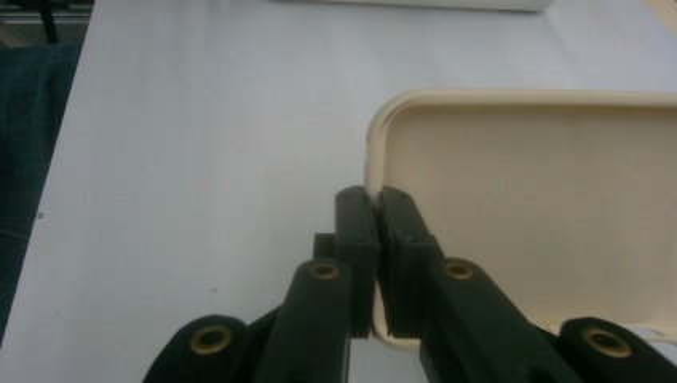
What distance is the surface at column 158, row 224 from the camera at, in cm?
Roughly 17.6 cm from the viewpoint.
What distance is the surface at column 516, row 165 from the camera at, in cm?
Roughly 13.7 cm from the viewpoint.
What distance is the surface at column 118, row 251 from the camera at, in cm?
Roughly 16.7 cm from the viewpoint.
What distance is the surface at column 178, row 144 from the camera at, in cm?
Roughly 19.9 cm from the viewpoint.
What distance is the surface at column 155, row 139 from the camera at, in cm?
Roughly 19.9 cm from the viewpoint.
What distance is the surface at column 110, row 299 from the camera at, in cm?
Roughly 15.7 cm from the viewpoint.
